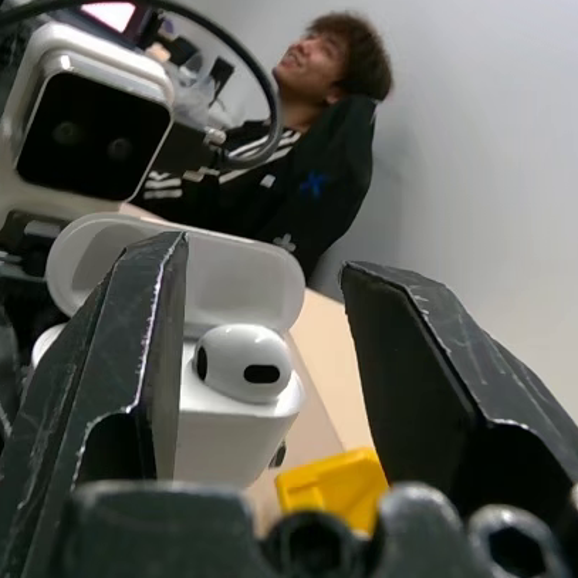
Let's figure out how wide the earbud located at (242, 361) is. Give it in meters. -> About 0.018 meters
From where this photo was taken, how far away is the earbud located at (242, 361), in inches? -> About 4.2 inches
